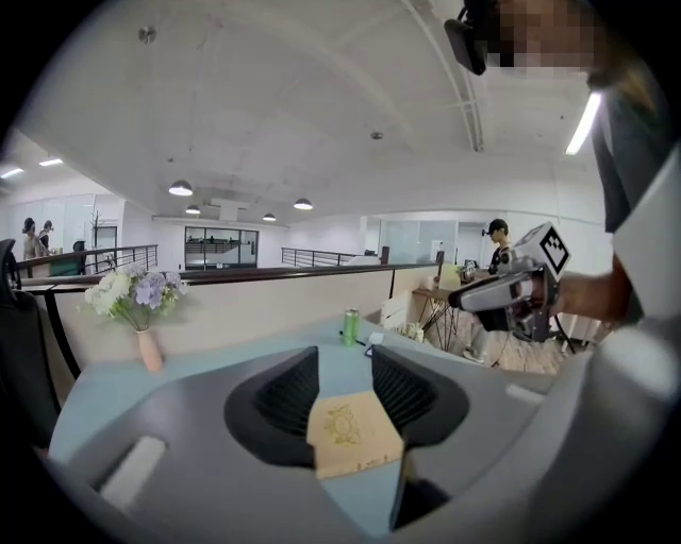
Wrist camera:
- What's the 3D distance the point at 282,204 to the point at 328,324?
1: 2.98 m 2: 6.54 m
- 2
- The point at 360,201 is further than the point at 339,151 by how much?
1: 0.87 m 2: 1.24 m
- 1
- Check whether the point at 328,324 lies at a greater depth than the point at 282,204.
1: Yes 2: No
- 2
